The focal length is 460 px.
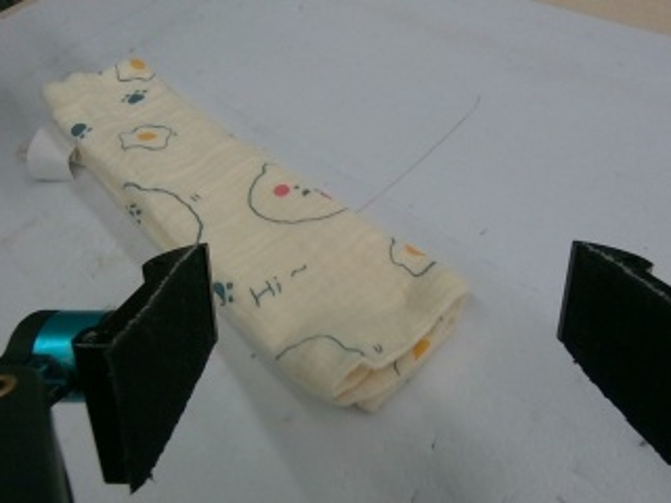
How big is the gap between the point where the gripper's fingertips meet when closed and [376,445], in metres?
0.084

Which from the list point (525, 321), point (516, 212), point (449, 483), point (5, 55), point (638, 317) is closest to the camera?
point (638, 317)

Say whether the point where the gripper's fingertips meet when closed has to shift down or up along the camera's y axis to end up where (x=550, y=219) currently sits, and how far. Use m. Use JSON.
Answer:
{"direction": "up", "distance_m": 0.022}

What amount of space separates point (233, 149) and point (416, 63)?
0.449 ft

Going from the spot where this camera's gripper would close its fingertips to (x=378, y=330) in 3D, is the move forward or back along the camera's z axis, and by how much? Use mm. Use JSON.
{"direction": "forward", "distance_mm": 53}

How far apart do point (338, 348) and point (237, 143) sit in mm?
143

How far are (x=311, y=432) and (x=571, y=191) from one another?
163 mm

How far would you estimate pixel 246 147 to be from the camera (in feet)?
0.805

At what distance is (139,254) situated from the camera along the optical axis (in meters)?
0.239

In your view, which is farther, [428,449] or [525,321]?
[525,321]

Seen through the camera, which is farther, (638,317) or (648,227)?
(648,227)

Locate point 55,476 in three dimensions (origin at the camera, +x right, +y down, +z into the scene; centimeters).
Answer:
(-2.9, 2.3, 4.7)

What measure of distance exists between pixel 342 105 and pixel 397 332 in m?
0.168

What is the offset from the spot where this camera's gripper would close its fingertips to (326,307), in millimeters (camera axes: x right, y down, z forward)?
(-13, 15, 65)

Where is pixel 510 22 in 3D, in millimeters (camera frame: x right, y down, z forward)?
(119, -156, 306)

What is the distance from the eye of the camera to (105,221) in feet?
0.846

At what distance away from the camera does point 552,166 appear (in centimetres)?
22.8

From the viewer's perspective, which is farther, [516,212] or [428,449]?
[516,212]

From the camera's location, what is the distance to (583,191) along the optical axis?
21.6 cm

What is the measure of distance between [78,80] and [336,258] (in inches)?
8.81

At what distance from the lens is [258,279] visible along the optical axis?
187mm

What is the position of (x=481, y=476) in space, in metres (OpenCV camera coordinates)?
(0.050, 0.077, 0.154)

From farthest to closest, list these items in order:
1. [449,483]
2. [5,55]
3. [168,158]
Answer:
1. [5,55]
2. [168,158]
3. [449,483]

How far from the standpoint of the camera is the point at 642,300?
0.077 metres

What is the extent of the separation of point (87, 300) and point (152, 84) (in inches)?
6.04

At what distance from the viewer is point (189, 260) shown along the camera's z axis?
92mm

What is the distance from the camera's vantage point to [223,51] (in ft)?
1.136
